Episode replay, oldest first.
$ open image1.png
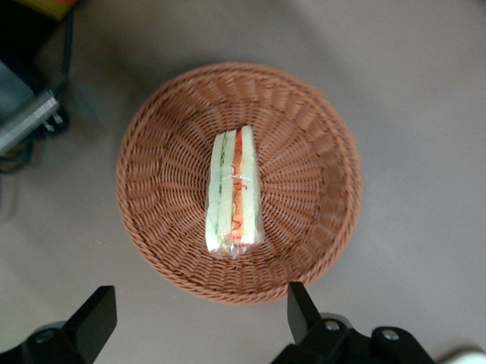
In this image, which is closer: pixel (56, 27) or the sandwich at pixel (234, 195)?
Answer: The sandwich at pixel (234, 195).
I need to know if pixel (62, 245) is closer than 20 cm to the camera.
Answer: Nope.
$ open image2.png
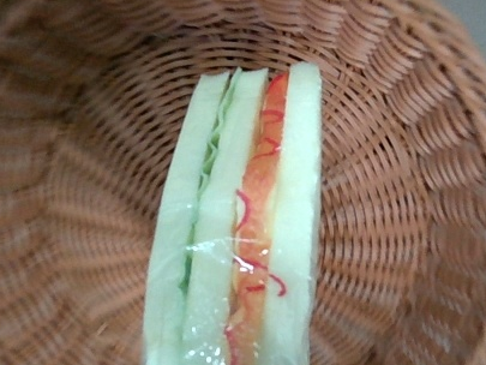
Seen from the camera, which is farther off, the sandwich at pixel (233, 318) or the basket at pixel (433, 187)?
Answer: The basket.
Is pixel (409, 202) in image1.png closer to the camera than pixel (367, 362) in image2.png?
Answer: Nope.
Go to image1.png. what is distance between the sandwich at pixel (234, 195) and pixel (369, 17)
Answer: 26.7 cm.
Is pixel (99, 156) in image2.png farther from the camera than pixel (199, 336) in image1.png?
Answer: Nope.
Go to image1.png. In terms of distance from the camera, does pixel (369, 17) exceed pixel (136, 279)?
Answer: Nope.
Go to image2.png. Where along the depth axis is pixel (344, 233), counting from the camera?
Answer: 24.7 cm.
